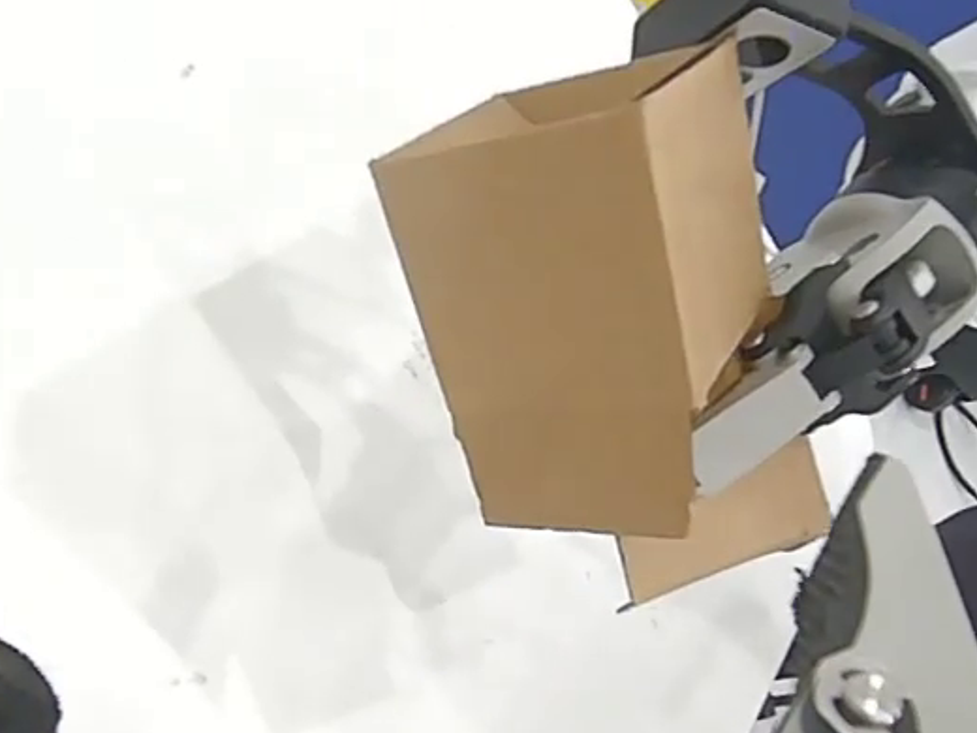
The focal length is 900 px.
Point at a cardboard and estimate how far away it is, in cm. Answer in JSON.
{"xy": [575, 235], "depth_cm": 23.3}
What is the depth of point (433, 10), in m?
0.524
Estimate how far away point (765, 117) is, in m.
1.454
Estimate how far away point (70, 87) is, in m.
0.357
